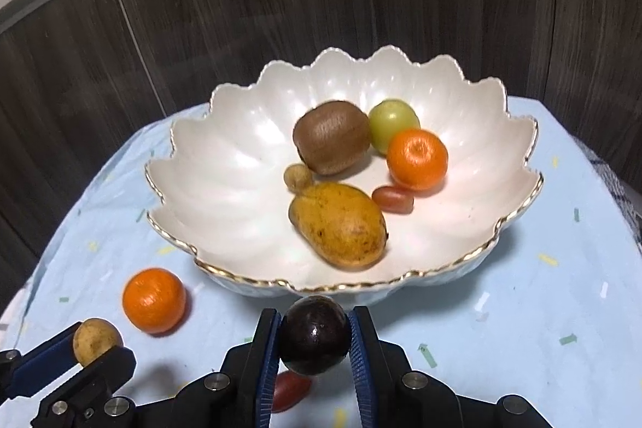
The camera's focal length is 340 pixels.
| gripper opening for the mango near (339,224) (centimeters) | 4.6 |
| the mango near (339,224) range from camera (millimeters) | 198 |
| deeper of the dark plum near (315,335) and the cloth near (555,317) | cloth |
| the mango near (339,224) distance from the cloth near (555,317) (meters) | 0.150 |
